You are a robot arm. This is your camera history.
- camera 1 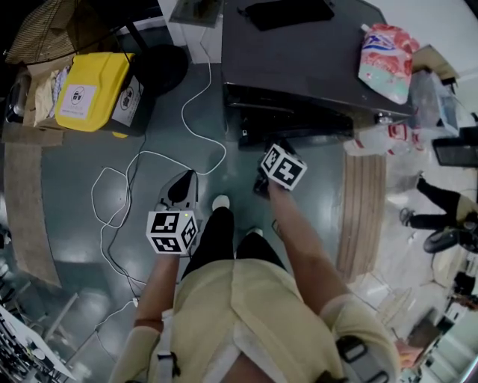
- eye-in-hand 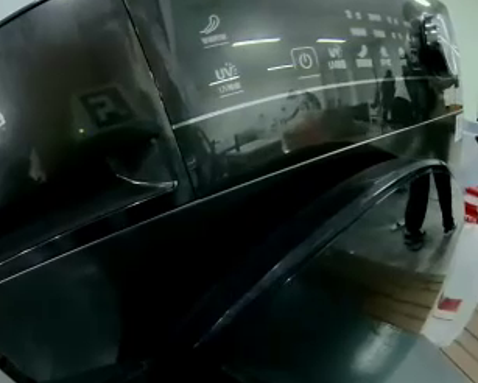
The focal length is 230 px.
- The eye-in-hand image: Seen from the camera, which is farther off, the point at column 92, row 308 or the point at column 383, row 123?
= point at column 383, row 123
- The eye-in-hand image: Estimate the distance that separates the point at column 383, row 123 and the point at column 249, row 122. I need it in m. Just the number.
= 0.117
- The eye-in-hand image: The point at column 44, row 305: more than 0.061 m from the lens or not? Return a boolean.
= true
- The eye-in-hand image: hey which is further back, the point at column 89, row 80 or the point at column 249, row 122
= point at column 249, row 122
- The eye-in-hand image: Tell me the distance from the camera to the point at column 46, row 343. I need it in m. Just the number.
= 0.117
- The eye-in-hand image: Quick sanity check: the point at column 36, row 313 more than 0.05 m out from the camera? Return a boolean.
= true
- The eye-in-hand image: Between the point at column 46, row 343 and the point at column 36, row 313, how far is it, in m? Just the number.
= 0.035
